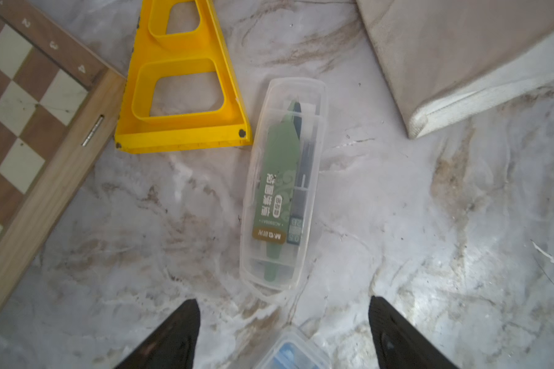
Given the gripper's current pointing direction, how far ahead of the fingertips is the wooden chessboard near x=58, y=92? Say it as you would aloud.
Answer:
Eight centimetres
Work out how far left or right the wooden chessboard is from the claw. Say it as you would aloud.
Answer:
Left: fifteen centimetres
Vertical misalignment, gripper frame, to the wooden chessboard: how much and which way? Say it as you would aloud.
Answer:
Up: eight centimetres
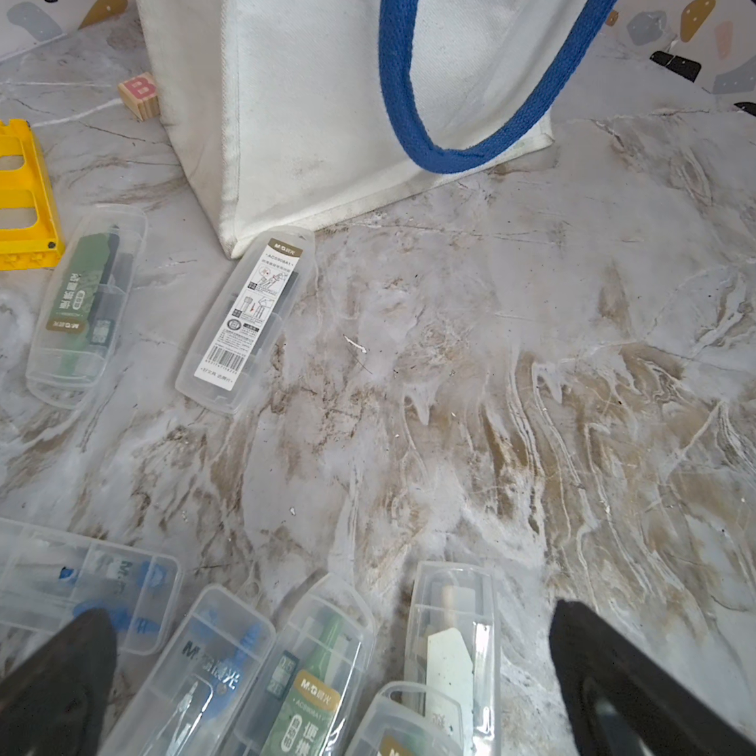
Given the gripper's current pointing direction, how far ahead of the fingertips is the small wooden letter block? Say it as you would aloud.
Answer:
Thirty-six centimetres
Work out how far left or right the small wooden letter block is from the claw. Say it as you would aloud.
Answer:
Left: sixteen centimetres
Vertical misalignment, gripper frame, to the small wooden letter block: how much and which way? Say it as you would aloud.
Answer:
Up: twelve centimetres
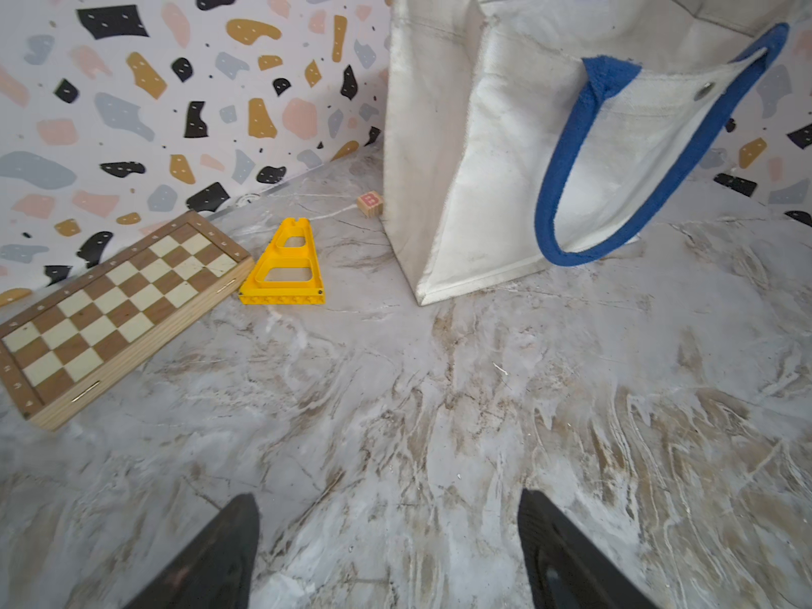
Given the gripper's current pointing direction, how far ahead of the fingertips is the bag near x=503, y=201? Say it as you would aloud.
Answer:
Twenty-six centimetres
Work out how far left or right the bag is from the claw. Say it as you would aloud.
Answer:
Right: ten centimetres
Vertical misalignment, gripper frame, to the bag: how much and which way? Say it as you would aloud.
Answer:
Up: four centimetres
